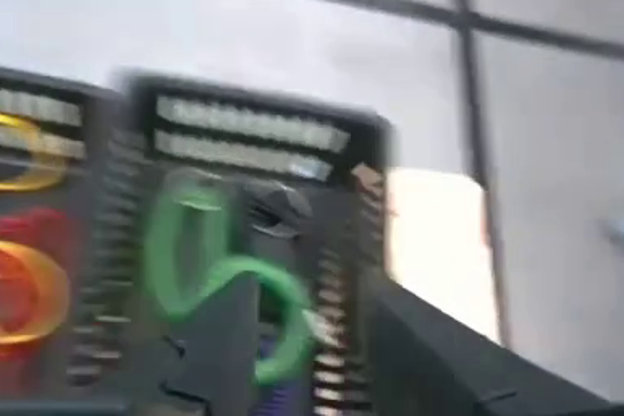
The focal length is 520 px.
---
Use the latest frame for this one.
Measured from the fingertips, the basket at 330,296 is 120 millimeters away.
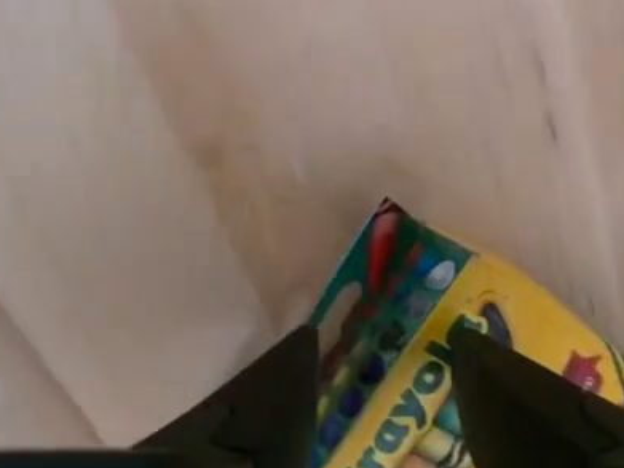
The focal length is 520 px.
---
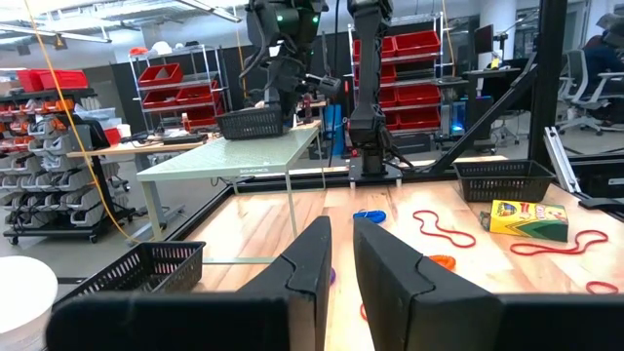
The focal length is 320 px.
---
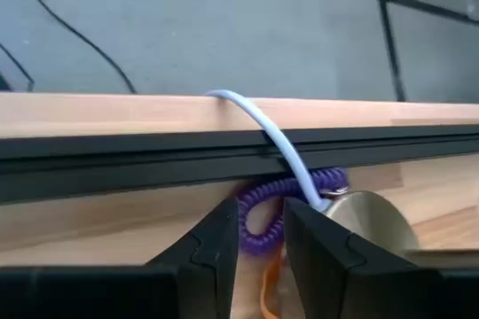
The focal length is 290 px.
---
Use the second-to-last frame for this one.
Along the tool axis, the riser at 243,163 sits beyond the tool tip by 341 millimeters.
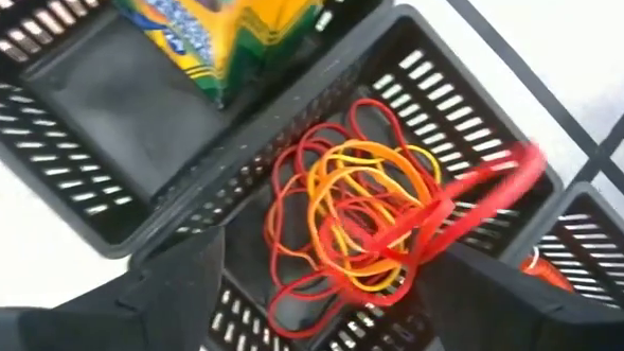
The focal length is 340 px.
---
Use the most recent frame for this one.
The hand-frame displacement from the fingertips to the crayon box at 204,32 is 42 millimeters to the left, 63 millimeters up and 40 millimeters forward.
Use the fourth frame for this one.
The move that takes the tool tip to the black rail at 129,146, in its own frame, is 49 millimeters to the left, 25 millimeters up and 3 millimeters forward.
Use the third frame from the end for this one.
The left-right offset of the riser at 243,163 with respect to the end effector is 113 millimeters to the left.
